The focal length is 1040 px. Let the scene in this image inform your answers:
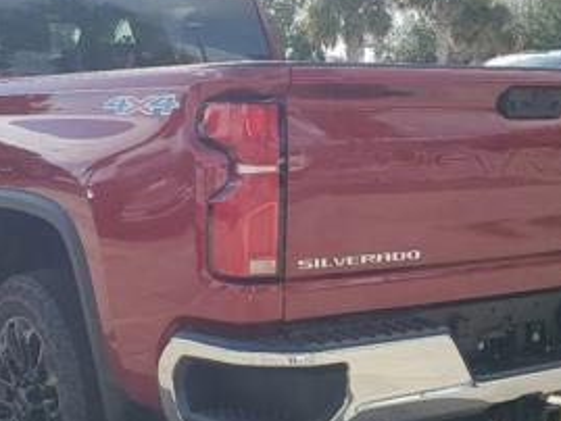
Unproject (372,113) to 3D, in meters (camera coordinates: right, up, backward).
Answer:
(0.23, 0.25, -2.67)

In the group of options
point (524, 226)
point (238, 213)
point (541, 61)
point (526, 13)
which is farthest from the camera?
point (526, 13)

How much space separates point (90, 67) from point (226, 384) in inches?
89.1

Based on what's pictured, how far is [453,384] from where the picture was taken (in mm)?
2710

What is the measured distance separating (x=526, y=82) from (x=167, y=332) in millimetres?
1229

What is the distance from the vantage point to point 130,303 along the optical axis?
277 cm

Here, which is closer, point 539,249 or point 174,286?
point 174,286

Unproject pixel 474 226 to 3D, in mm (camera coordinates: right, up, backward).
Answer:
(529, -44, -2907)

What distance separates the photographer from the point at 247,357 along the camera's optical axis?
2.45m

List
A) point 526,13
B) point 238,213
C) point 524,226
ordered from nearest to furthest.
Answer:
point 238,213 → point 524,226 → point 526,13

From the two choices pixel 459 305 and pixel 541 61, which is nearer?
pixel 459 305

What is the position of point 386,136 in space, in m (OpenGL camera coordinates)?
(0.27, 0.19, -2.70)

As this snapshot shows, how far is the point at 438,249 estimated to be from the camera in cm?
283

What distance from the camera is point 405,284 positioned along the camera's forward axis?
2.78m

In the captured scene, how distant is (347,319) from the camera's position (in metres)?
2.68

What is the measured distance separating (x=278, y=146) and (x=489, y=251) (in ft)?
2.59

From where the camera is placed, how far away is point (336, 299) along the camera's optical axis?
264 cm

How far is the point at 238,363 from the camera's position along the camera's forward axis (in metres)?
2.46

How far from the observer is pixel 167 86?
2.62 meters

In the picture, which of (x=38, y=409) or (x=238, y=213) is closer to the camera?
(x=238, y=213)

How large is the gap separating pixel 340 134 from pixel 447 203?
0.41 meters

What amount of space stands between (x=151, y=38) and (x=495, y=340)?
2.34 metres

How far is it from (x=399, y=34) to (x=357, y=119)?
147 ft
